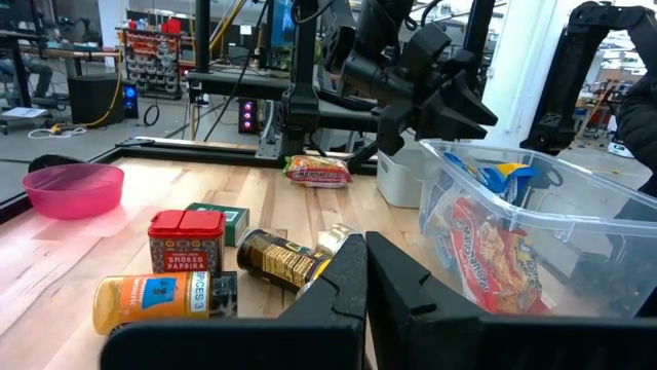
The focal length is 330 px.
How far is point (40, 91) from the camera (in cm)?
365.2
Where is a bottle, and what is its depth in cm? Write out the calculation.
Position in the image: (136, 298)
Opposite edges: (94, 307), (211, 288)
Apparent span = sqrt((211 - 94)^2 + (307 - 288)^2) = 119 px
Real span ≈ 9.2 cm
Distance from the camera = focal length * real span / apparent span = 330 * 9.2 / 119 = 25.5 cm
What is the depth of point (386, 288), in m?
0.075
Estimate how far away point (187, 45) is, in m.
4.071
